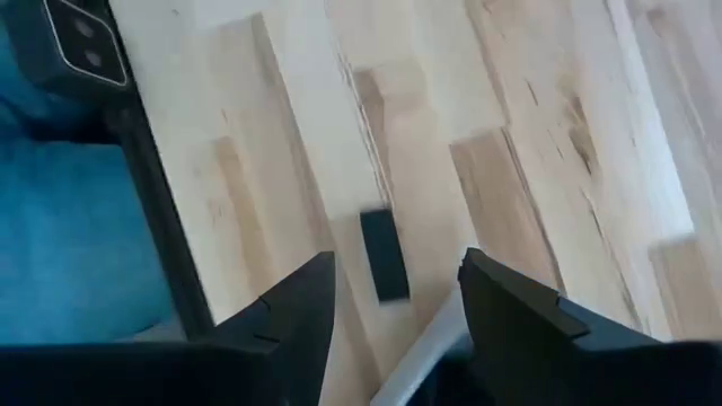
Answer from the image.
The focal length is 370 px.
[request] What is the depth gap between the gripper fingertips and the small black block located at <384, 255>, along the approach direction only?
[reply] 10.5 cm.
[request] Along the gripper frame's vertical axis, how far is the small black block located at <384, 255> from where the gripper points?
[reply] Down: 5.3 cm.
